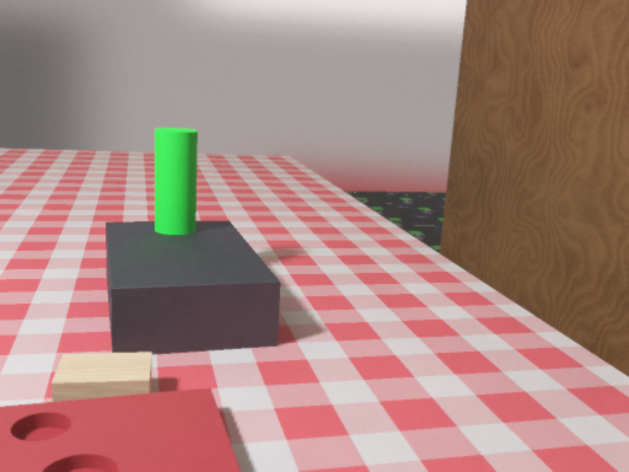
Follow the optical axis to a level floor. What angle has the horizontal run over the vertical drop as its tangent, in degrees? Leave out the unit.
76
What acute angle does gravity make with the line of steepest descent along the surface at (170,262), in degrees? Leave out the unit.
90
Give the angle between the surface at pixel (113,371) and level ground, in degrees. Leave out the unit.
0
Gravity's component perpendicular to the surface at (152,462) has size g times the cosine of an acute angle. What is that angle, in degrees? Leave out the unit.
0
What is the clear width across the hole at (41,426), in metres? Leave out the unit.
0.021
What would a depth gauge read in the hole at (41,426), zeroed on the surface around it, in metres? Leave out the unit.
0.006
